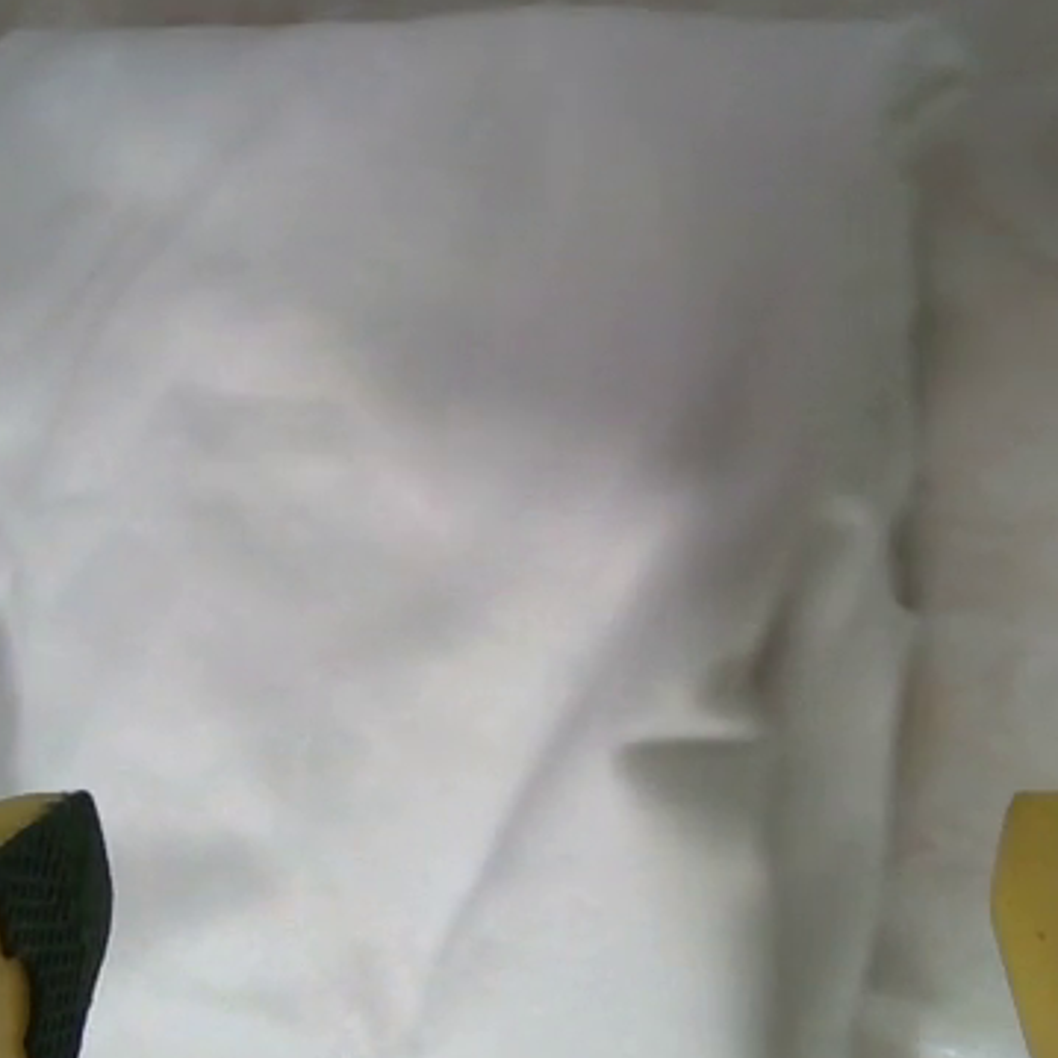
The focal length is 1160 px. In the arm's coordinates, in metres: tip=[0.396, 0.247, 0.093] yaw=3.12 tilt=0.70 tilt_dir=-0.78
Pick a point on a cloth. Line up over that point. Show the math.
Cloth: pixel (434, 372)
Going straight down, the gripper lands at: (716, 750)
Error right in the image ≈ -0.036 m
Error up in the image ≈ 0.040 m
Image right, in the arm's axes = (cos(yaw), sin(yaw)) = (cos(3.12), sin(3.12)) = (-1.000, 0.022)
Image up, in the arm's axes = (-sin(yaw), cos(yaw)) = (-0.022, -1.000)
Move = error right · image right + error up · image up = -0.036 · (-1.000, 0.022) + 0.040 · (-0.022, -1.000) = (0.035, -0.041) m
Goal = tip + move = (0.396, 0.247) + (0.035, -0.041) = (0.431, 0.206) m
Distance to move = √(0.035² + (-0.041)²) = 0.054 m
Lined up already (within 0.02 m)? 0.054 ≥ 0.02, so no
